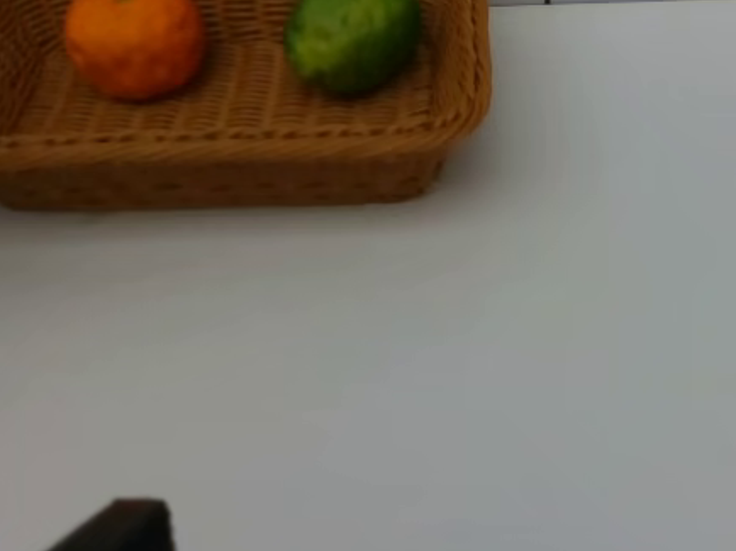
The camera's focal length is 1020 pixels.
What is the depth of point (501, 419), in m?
0.45
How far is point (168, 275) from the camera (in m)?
0.52
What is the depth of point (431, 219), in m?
0.55
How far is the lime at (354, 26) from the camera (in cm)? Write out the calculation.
Real size ≈ 6.8 cm
Endpoints: (300, 0), (411, 55)
Size in pixels = sqrt((411 - 300)^2 + (55 - 0)^2) = 124 px
Distance = focal length * real size / size in pixels = 1020 * 6.8 / 124 = 55.9 cm
